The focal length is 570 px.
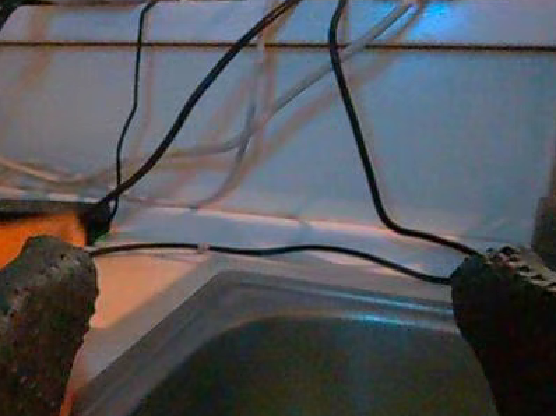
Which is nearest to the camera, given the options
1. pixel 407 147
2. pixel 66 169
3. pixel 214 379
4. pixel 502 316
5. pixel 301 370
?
pixel 502 316

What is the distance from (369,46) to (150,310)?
285 millimetres

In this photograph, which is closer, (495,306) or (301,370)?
(495,306)

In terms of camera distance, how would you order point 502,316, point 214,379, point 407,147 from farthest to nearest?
point 407,147
point 214,379
point 502,316

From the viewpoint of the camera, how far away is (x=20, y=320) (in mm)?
68

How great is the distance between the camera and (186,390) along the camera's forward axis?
0.366 meters

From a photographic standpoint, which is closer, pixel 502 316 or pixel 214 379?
pixel 502 316

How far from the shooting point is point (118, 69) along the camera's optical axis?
552 mm

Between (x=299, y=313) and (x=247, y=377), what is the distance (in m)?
0.065

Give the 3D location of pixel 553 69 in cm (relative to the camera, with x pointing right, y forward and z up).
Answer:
(21.3, 44.6, 10.7)

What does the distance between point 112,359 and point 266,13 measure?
31.5 cm

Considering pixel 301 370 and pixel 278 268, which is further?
pixel 278 268

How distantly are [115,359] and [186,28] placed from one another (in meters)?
0.311

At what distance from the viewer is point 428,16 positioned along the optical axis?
1.485 ft

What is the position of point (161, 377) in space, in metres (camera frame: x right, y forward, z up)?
(-0.074, 0.346, -0.107)

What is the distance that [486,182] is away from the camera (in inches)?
19.01

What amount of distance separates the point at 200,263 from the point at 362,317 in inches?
6.56

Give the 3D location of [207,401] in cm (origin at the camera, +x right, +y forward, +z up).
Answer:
(-5.0, 38.9, -13.6)

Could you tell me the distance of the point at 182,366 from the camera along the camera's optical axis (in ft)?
1.200

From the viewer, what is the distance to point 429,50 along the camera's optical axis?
47.0 centimetres

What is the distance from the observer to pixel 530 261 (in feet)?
0.307

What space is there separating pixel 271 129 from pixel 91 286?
1.442ft

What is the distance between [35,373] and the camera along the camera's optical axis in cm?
7.1
